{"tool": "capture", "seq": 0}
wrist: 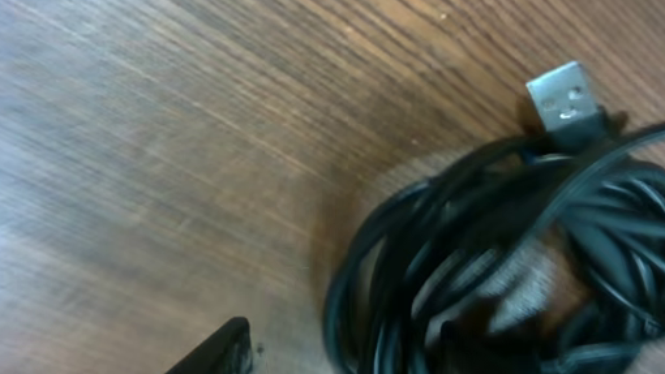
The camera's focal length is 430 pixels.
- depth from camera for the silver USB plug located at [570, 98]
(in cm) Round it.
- 11 cm
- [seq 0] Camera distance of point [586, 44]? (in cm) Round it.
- 11 cm
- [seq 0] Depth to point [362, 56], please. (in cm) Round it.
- 10 cm
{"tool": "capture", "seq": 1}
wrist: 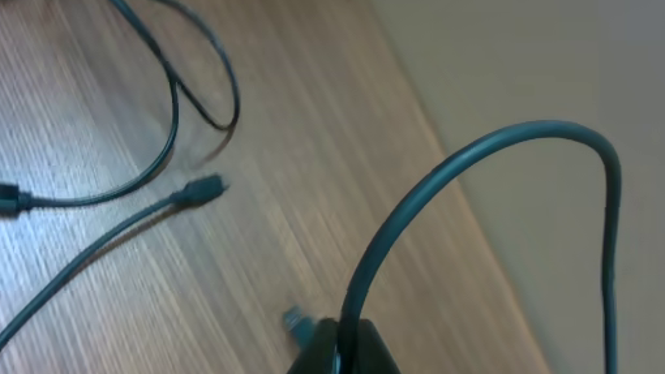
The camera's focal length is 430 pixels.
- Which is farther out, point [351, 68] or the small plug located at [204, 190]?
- point [351, 68]
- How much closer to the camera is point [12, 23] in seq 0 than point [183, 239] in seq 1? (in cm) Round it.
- 16 cm
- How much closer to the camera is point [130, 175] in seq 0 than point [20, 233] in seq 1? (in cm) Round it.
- 11 cm
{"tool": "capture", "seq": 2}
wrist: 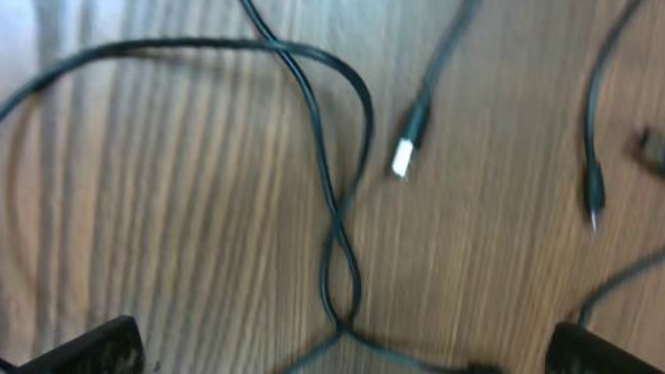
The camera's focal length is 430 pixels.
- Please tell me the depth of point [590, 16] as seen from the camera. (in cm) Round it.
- 17 cm
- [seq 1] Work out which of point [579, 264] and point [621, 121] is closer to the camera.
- point [621, 121]
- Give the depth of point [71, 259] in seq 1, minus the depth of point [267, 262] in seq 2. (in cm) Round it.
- 3 cm
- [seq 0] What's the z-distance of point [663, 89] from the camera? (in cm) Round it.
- 12 cm
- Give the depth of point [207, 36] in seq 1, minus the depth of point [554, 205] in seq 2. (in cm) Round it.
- 13 cm
